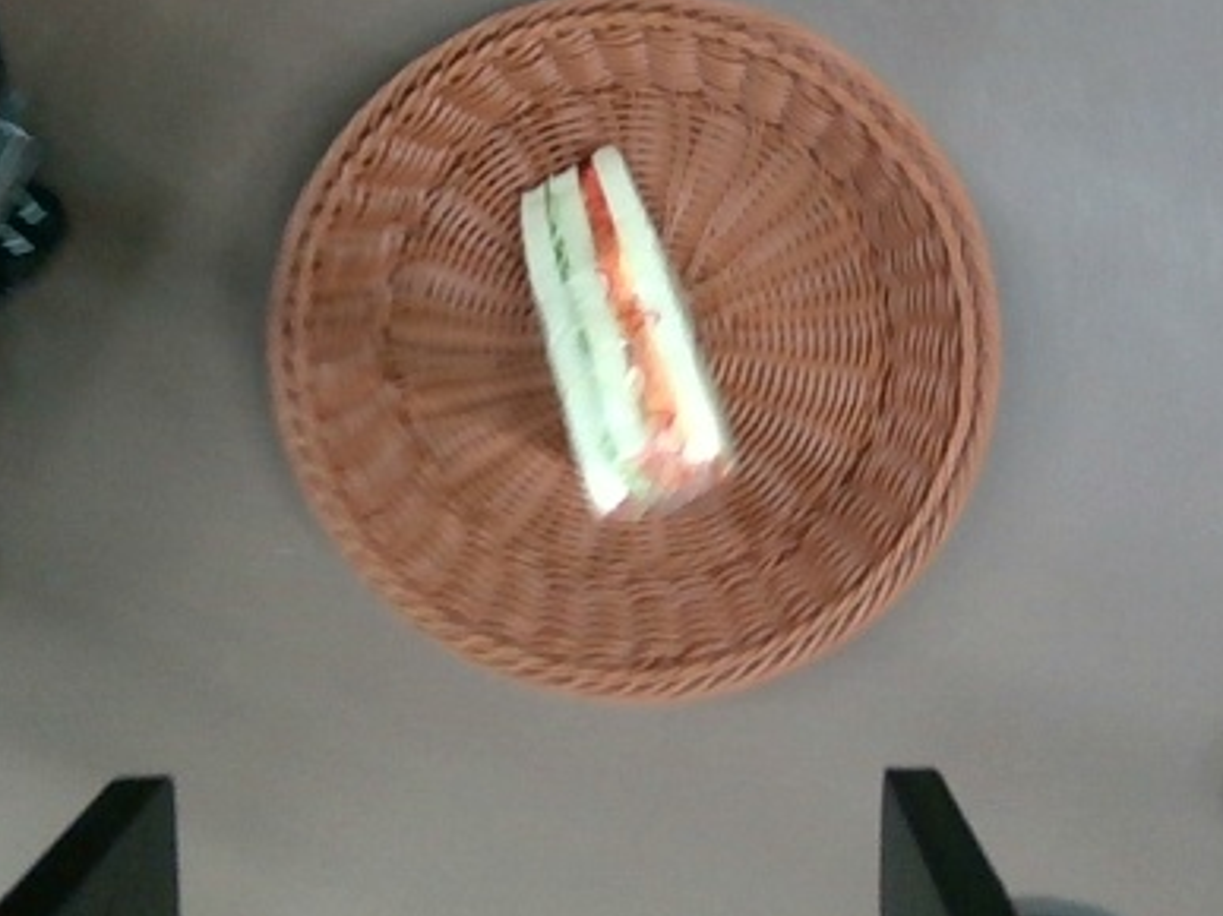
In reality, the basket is 11.5 in wide.
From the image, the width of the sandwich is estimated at 2.1 in.
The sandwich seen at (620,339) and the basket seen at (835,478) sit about 5.7 in from each other.
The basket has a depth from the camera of 21.5 in.
